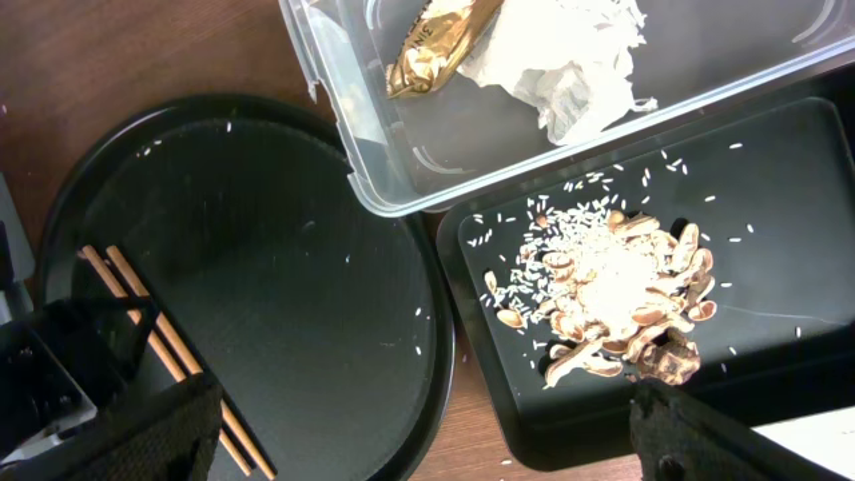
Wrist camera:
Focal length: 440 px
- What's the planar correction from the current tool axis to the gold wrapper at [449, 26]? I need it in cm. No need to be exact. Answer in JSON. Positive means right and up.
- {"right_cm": 1, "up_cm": 8}
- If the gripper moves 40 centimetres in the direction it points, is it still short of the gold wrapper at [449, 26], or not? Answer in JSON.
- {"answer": false}
